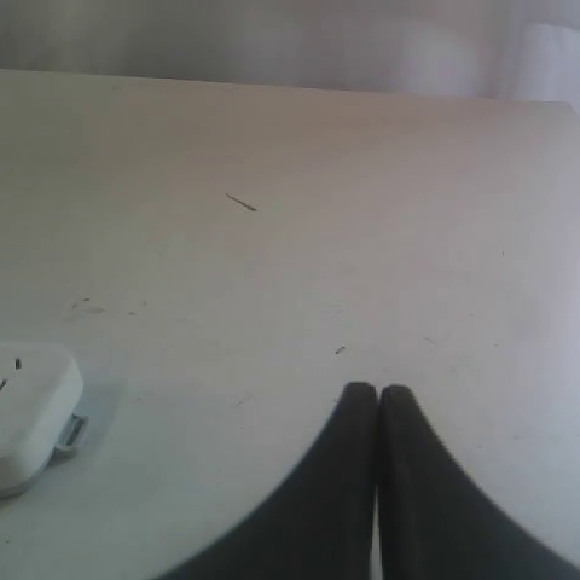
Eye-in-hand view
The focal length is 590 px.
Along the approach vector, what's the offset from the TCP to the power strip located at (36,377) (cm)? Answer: Around 14.8 centimetres forward.
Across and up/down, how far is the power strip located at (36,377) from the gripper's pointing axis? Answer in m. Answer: It's 0.159 metres to the left and 0.079 metres down.
